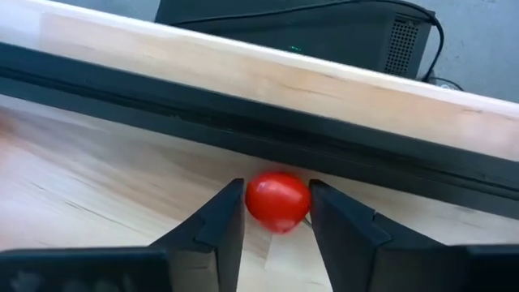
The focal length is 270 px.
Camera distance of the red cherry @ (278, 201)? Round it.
0.10 metres
